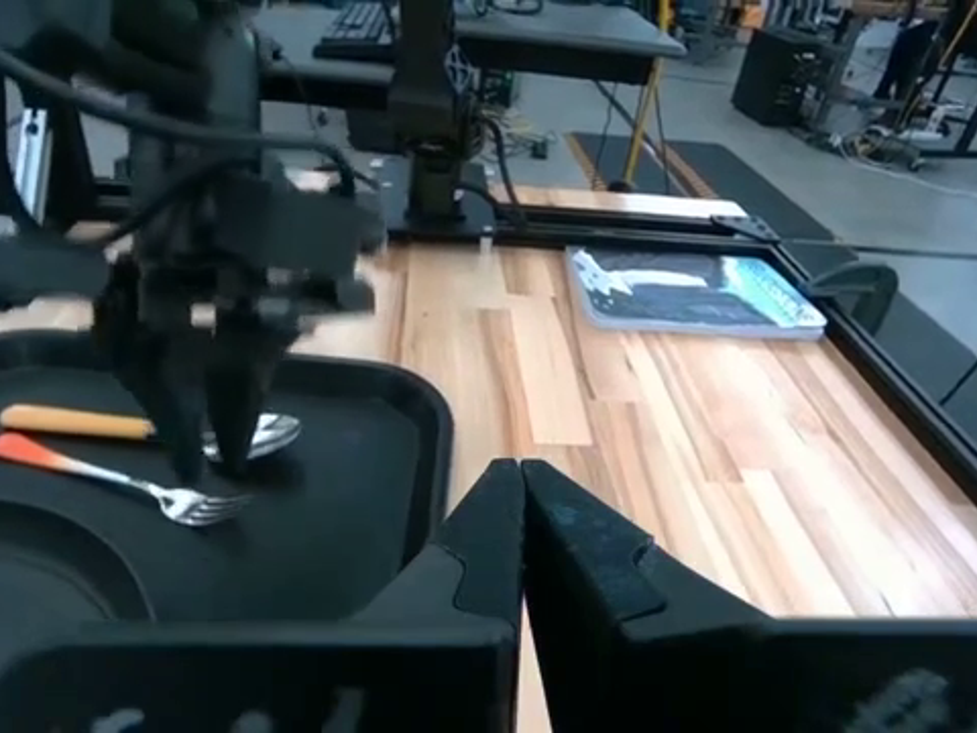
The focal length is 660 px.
Operator: If the image is split into two equal columns numbered 0 and 1 from the right, which holds the yellow-orange handle, column 1 or column 0?
Robot: column 1
Operator: Hooking the yellow-orange handle and towing it rightward across the picture would take it which way, toward the centre or away from the centre?
Robot: toward the centre
